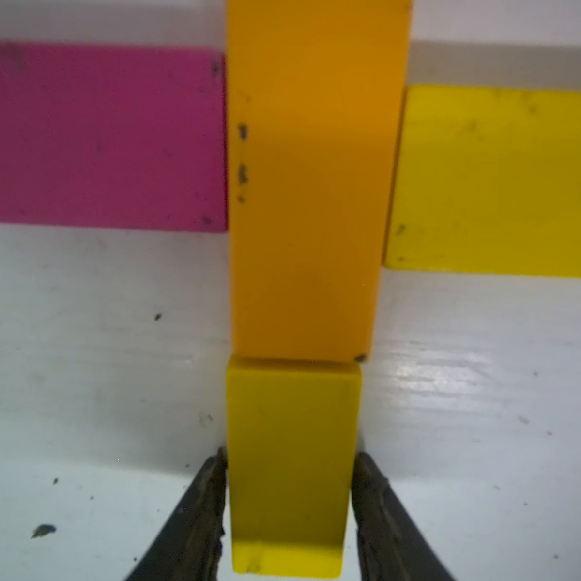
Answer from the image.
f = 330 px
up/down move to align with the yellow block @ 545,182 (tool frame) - Up 3 inches
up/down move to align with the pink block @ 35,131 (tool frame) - Up 3 inches
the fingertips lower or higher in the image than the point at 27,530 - Higher
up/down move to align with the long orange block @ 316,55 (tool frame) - Up 4 inches
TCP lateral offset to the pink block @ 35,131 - Left 2 inches
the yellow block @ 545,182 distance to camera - 2 inches
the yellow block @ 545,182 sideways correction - Right 2 inches
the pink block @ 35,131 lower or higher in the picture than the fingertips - Higher
